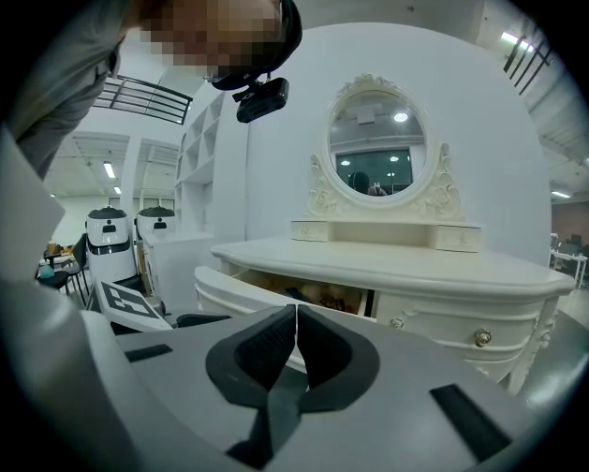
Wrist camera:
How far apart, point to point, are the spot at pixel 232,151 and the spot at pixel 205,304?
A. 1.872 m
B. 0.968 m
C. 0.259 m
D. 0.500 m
B
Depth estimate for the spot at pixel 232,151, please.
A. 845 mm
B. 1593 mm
A
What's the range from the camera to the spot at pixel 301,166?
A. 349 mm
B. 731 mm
B
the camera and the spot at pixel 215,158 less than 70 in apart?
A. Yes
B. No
A
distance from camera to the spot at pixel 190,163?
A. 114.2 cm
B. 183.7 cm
A
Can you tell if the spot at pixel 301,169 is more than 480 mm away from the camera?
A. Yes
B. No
A
